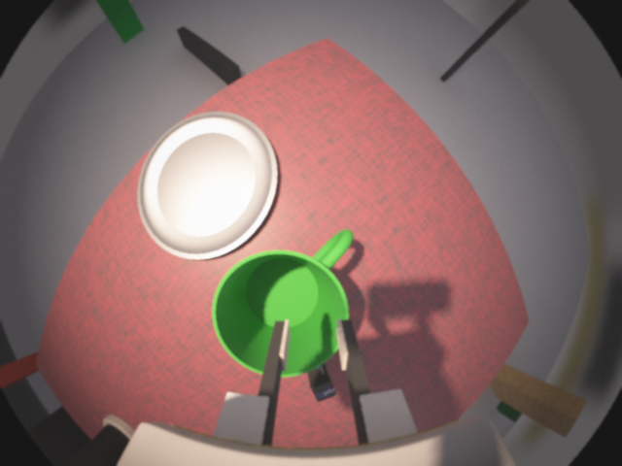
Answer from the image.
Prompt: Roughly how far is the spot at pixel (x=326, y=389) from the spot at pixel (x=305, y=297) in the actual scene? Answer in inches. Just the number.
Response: 4.0

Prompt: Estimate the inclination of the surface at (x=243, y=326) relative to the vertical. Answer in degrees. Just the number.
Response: 6

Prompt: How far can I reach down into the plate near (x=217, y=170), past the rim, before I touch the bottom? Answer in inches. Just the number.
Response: 0.4

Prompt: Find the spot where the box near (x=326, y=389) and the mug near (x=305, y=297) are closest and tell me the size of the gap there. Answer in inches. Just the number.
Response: 1.4

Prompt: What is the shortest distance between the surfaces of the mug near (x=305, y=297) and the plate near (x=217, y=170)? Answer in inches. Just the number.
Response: 1.0

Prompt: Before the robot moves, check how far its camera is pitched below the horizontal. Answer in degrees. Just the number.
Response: 82

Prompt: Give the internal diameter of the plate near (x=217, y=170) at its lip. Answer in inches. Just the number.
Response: 6.7

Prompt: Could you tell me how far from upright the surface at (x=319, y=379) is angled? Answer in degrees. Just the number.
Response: 1

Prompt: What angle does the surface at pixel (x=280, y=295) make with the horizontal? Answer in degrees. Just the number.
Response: 0

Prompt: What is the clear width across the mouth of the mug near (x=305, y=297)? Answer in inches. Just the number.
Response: 3.7

